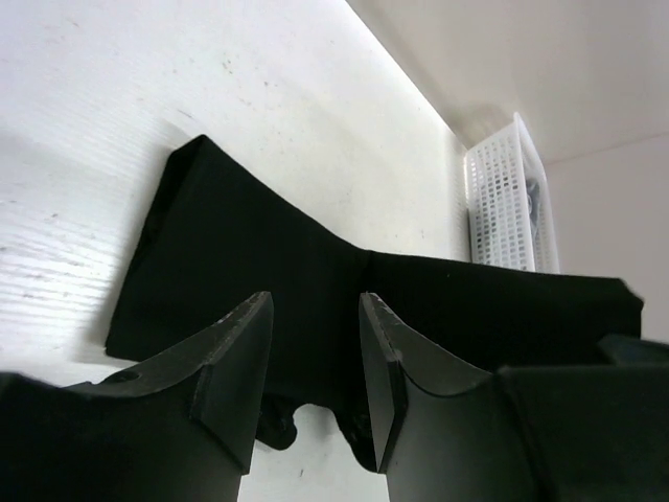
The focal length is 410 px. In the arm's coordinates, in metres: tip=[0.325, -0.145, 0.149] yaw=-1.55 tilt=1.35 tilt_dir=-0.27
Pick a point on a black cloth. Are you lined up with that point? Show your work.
Black cloth: at (222, 241)
Spot straight below the gripper: (133, 333)
Error right in the image ~ 0.046 m
Error up in the image ~ 0.066 m
Image right, in the arm's axes = (cos(yaw), sin(yaw)) = (cos(-1.55), sin(-1.55)) = (0.021, -1.000)
Image up, in the arm's axes = (-sin(yaw), cos(yaw)) = (1.000, 0.021)
Move = error right * image right + error up * image up = 0.046 * (0.021, -1.000) + 0.066 * (1.000, 0.021) = (0.067, -0.045) m
Target = tip + move = (0.325, -0.145) + (0.067, -0.045) = (0.392, -0.190) m
Distance to move = sqrt(0.067**2 + (-0.045)**2) = 0.081 m
Lined up (within 0.02 m)? 0.081 >= 0.02, so no
